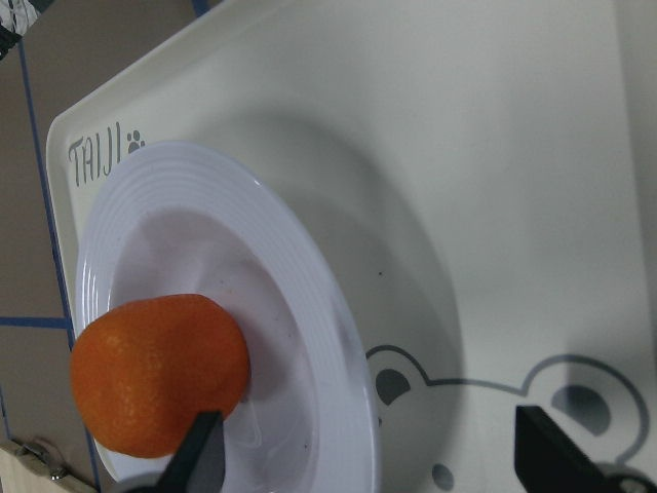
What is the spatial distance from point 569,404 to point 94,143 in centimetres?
31.1

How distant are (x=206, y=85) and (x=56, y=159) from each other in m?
0.17

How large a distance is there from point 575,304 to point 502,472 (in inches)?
2.63

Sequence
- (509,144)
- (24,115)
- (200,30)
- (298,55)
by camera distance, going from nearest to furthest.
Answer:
(509,144)
(298,55)
(200,30)
(24,115)

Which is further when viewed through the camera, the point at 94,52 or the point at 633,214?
the point at 94,52

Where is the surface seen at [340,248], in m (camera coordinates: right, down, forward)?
(0.004, 0.001, 0.201)

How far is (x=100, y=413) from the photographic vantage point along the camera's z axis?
0.621 feet

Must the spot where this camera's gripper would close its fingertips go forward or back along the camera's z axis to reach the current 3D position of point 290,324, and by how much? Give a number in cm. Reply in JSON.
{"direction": "forward", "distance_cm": 6.4}

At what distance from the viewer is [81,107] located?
30.7cm

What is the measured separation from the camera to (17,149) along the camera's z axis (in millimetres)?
412

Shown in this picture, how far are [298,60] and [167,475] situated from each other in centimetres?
16.3

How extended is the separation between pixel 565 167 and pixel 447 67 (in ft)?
0.17

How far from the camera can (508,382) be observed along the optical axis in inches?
6.37

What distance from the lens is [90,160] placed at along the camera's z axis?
1.068ft

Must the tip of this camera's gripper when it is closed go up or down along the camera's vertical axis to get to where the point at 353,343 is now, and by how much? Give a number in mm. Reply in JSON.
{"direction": "up", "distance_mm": 25}

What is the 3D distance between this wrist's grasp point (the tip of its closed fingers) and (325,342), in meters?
0.03

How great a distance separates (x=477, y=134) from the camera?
0.16 meters

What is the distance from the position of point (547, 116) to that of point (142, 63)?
0.688 feet

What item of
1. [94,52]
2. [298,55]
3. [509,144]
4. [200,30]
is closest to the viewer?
[509,144]

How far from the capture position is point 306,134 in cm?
20.5

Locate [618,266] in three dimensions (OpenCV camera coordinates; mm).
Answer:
(83, 6, 137)

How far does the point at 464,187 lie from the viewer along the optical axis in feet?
0.54

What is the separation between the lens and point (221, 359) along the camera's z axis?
0.21 metres

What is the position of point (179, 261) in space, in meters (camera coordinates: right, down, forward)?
(-0.079, 0.008, 0.248)

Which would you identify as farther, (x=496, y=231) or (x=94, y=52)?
(x=94, y=52)

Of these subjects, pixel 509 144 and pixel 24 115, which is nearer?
pixel 509 144

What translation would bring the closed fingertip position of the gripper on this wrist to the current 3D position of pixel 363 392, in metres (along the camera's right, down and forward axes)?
(-0.001, -0.008, 0.000)
